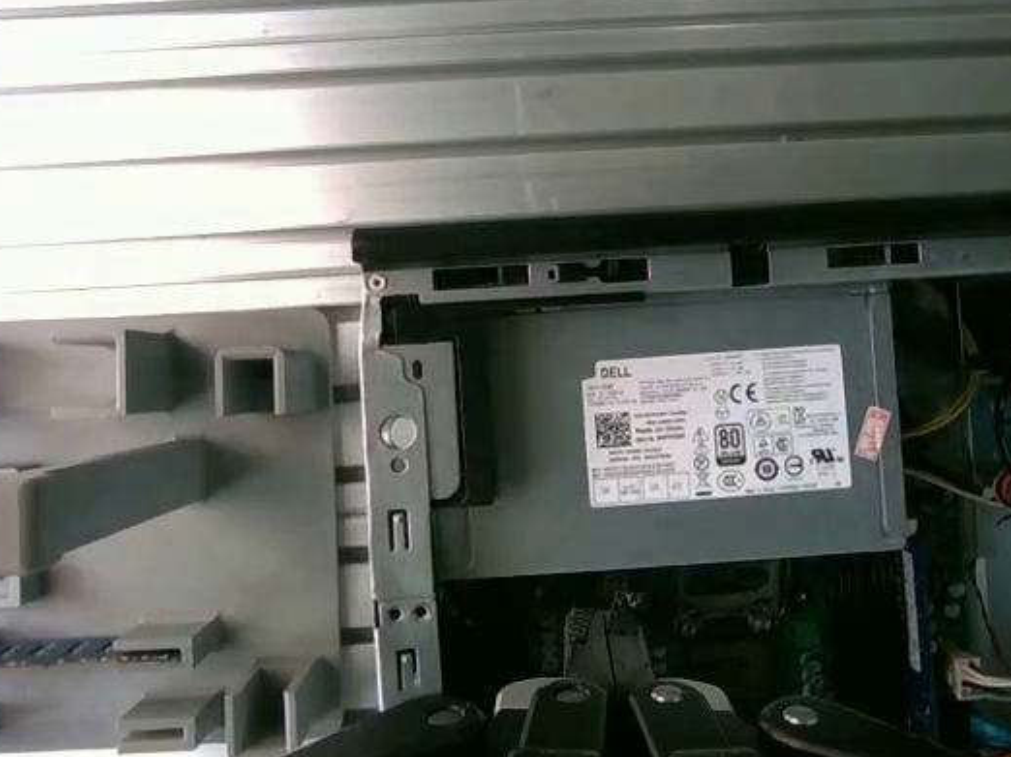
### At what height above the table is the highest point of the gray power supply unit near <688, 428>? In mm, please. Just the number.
155

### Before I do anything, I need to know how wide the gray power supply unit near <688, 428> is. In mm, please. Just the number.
78

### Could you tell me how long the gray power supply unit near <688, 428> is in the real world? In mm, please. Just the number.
118

